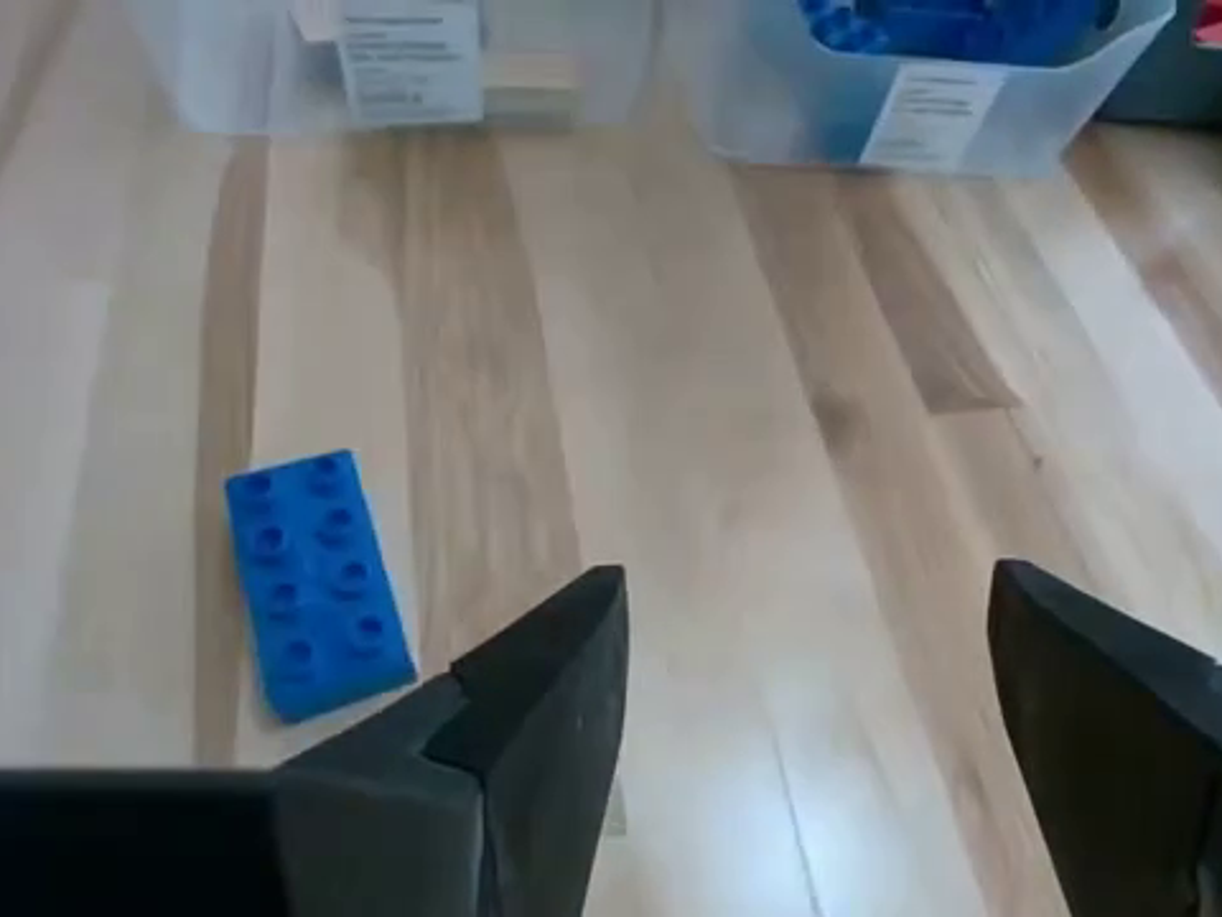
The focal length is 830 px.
> Tell me how far into the scene the blue block near (x=327, y=625) sits, measured from the camera.
0.200 m
> Please estimate the real-world length of the blue block near (x=327, y=625), taking its longest visible dimension.
0.066 m
